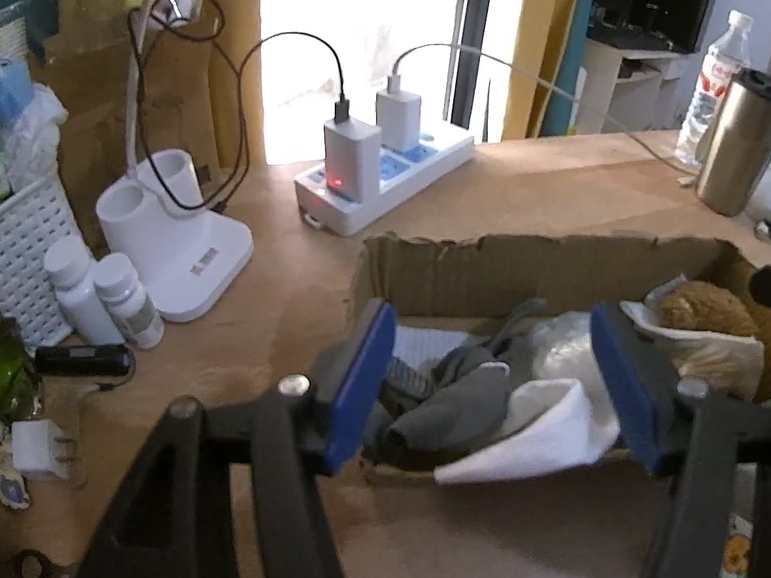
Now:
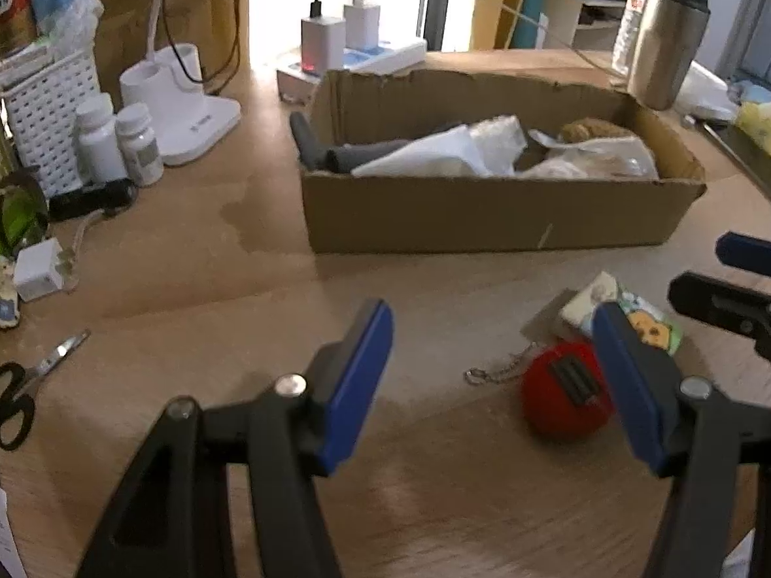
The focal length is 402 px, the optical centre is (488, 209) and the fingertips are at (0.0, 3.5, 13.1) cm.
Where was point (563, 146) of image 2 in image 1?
[666, 331]
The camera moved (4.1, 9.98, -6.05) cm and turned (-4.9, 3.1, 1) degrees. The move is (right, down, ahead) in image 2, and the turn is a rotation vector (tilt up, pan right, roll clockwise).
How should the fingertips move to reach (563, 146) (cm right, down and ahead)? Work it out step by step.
In image 1: (666, 331)
Lens distortion: too large to triangulate
Depth ~ 29.0 cm
Right of the camera ~ 5.5 cm
Down from the camera ~ -4.7 cm
Offset = (right, down, depth) - fingertips = (5.5, -4.7, 29.0) - (0.0, 3.5, 13.1) = (5.5, -8.2, 15.9) cm
If I closed now, would that point be between the fingertips? no
